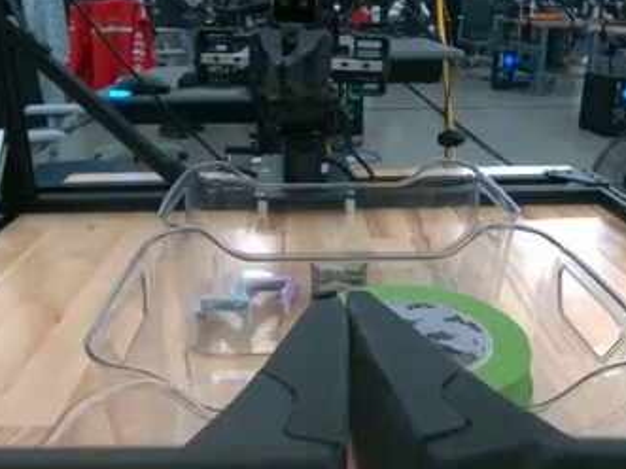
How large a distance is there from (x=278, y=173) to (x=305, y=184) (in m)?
0.054

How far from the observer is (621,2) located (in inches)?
161.15

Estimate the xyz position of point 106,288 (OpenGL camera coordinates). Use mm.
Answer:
(-189, -49, -555)

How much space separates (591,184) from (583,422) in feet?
1.989

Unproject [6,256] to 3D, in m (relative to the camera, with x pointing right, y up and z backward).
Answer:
(-0.321, -0.023, -0.628)

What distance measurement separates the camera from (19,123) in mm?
728

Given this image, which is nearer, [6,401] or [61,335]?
[6,401]

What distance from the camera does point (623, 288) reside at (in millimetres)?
555

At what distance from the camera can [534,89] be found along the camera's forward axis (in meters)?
5.119

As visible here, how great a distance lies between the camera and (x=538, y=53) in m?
4.836

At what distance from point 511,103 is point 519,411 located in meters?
5.297

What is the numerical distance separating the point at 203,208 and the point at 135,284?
1.359 feet

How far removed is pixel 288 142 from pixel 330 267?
256 mm

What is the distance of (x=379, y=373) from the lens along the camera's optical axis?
0.255 ft

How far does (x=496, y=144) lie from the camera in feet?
12.123

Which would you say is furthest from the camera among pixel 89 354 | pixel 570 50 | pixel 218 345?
pixel 570 50

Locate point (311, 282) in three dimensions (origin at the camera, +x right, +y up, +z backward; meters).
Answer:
(-0.002, -0.042, -0.535)

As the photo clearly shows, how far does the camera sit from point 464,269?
0.452 metres

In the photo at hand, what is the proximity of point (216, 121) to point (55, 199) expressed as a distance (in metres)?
0.492

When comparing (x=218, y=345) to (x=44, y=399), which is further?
(x=218, y=345)

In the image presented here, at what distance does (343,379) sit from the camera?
73 mm

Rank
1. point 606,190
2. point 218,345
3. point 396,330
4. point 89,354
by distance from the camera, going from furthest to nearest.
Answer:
point 606,190 → point 218,345 → point 89,354 → point 396,330

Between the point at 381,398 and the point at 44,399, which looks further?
the point at 44,399
